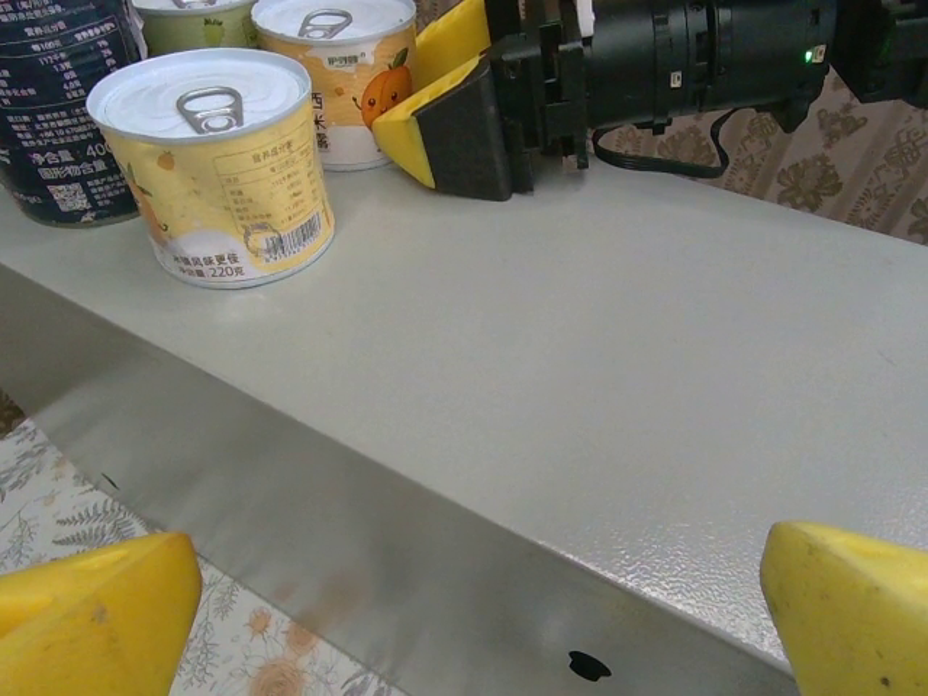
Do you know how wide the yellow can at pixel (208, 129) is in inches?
2.5 inches
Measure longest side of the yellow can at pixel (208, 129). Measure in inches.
3.6 inches
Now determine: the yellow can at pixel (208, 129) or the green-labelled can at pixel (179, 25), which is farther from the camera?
the green-labelled can
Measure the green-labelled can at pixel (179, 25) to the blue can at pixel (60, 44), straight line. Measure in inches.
2.9 inches
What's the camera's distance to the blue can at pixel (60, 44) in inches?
7.8 inches
